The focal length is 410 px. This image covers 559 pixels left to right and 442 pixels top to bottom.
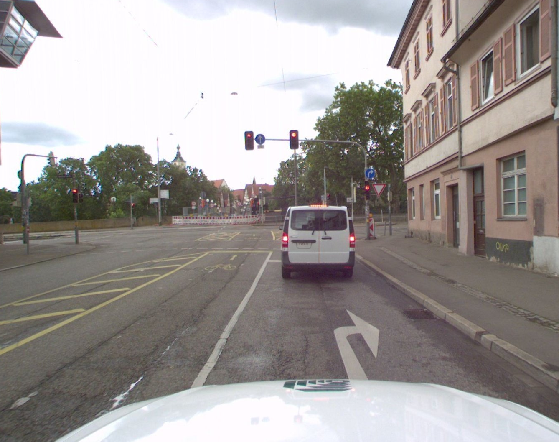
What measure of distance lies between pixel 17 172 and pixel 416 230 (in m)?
24.9

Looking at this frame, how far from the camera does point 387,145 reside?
50.0 metres

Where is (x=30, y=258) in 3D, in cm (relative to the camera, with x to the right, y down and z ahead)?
(-1075, 163, 1868)

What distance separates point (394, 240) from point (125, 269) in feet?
45.0

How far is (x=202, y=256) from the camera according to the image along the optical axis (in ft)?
52.7

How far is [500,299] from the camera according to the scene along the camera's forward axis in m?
6.84

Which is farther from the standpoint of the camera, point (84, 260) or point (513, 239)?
point (84, 260)

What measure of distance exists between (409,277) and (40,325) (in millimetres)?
7558

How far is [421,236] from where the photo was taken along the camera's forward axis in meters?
20.5

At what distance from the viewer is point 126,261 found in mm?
15165

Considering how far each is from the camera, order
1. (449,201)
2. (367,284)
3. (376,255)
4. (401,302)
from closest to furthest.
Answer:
(401,302) < (367,284) < (376,255) < (449,201)

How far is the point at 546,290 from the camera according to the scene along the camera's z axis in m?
7.27

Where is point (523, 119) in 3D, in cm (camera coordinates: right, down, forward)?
(631, -257, 997)

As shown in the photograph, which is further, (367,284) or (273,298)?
(367,284)

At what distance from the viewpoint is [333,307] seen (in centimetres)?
711

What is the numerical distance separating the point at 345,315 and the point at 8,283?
31.1ft

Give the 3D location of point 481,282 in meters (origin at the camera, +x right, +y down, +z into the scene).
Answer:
(4.50, 1.34, 8.57)

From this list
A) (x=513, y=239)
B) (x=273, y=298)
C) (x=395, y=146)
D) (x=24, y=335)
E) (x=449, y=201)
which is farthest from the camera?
(x=395, y=146)

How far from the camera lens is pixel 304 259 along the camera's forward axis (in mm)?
9784

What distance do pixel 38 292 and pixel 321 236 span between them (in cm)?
654

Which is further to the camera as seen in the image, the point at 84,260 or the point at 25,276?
the point at 84,260

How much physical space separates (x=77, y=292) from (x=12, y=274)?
20.2ft

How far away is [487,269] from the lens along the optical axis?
10.4 m
